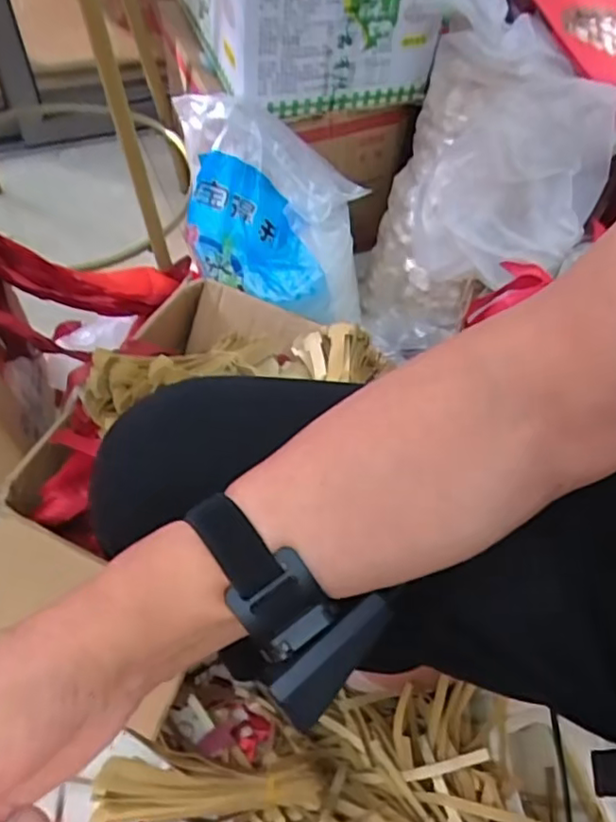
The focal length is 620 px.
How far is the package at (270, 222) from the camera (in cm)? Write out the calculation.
Edges: (176, 98), (357, 321)
Real size ~ 39.8 cm
Size in pixels = sqrt((357 - 176)**2 + (321 - 98)**2) = 287 px
Distance = focal length * real size / size in pixels = 620 * 39.8 / 287 = 86.0 cm
